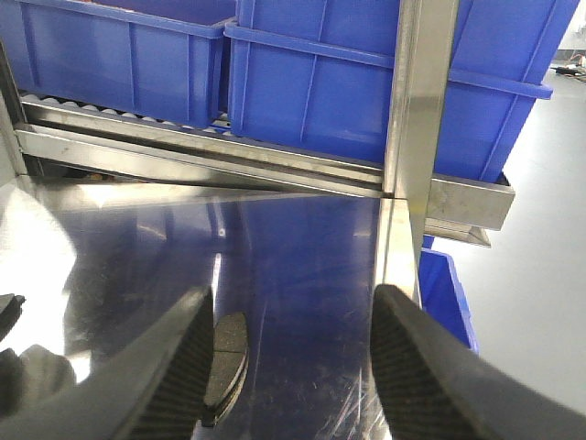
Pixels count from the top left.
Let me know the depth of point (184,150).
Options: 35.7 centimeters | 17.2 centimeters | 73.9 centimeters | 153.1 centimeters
73.9 centimeters
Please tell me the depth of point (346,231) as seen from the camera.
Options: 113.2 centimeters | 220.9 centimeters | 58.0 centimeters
58.0 centimeters
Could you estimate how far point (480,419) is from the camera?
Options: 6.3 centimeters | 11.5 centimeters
6.3 centimeters
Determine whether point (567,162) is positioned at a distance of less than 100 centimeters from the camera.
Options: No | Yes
No
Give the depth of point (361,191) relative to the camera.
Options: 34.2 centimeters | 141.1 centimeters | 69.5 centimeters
69.5 centimeters
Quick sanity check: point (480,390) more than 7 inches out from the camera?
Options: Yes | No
No
